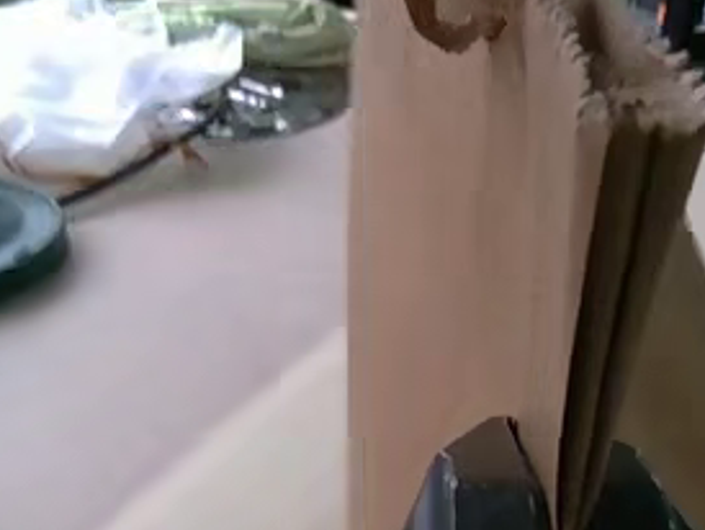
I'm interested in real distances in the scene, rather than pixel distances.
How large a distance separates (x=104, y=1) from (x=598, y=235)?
23.10 inches

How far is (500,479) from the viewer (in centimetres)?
7.3

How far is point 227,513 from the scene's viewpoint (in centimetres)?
26.0

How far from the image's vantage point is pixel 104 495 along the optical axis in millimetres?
270

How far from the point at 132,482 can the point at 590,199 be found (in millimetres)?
233

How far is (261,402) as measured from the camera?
0.312 metres

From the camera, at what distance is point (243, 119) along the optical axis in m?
0.586

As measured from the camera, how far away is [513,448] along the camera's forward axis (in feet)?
0.257

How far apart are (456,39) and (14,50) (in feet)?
1.581

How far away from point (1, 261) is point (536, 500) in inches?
13.75

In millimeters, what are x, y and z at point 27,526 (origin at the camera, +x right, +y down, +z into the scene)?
(-83, 67, 259)

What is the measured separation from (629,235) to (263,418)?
0.249 m

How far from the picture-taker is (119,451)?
290mm

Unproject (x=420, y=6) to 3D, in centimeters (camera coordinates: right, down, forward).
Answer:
(0.8, -2.8, 11.6)

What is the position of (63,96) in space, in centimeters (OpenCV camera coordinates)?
(-13.9, -7.9, 52.0)

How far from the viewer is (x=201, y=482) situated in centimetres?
27.3

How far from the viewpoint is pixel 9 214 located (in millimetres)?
431
